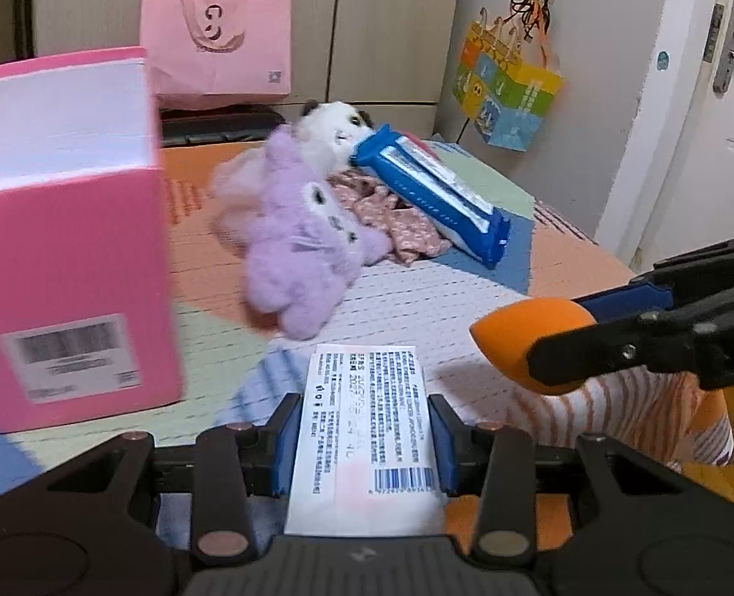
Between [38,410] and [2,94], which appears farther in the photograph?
[2,94]

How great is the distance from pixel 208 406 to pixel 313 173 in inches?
5.77

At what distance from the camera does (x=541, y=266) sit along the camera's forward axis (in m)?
0.34

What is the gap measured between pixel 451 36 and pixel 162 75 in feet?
2.63

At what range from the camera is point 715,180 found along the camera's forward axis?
2.723 feet

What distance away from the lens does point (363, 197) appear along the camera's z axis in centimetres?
32.0

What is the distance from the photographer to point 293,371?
227 mm

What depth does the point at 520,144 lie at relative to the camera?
959 mm

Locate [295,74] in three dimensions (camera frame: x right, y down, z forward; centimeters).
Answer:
(-17.2, -54.4, 107.2)

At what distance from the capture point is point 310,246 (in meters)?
0.24

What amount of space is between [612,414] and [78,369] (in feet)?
0.89

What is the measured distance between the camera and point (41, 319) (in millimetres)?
141

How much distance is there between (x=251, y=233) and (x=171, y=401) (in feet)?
0.30

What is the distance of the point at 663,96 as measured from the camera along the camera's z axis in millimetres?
694

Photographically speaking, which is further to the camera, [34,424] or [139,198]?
[34,424]

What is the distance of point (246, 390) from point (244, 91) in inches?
33.04

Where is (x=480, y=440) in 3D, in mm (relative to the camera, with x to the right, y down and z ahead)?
(28, 35, 114)

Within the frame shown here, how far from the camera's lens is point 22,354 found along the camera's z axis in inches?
5.69

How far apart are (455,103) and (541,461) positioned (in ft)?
4.28

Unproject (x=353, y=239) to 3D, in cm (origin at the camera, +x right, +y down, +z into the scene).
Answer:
(-0.8, -3.5, 28.6)

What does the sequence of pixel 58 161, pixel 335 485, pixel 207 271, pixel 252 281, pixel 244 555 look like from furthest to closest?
pixel 58 161, pixel 207 271, pixel 252 281, pixel 335 485, pixel 244 555

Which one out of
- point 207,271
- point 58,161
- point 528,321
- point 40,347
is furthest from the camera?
point 58,161

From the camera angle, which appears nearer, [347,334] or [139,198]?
[139,198]
